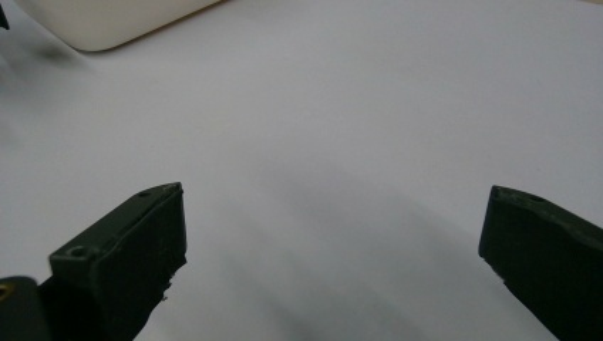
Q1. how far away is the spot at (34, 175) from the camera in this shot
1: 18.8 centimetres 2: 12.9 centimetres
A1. 1

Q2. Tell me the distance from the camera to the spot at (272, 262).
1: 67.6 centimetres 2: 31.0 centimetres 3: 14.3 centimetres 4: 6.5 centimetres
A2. 3

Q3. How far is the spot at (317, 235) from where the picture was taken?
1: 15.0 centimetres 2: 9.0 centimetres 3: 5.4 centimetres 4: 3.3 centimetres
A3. 1

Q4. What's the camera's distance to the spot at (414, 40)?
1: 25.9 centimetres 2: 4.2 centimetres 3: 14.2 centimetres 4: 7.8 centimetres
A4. 1

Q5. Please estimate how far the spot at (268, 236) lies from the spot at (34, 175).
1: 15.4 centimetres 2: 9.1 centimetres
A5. 1

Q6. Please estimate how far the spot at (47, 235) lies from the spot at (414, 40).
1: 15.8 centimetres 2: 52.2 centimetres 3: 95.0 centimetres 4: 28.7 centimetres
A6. 4

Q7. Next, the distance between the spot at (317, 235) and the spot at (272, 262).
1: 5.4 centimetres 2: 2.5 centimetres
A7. 2

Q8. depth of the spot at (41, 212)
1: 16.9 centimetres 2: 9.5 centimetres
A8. 1

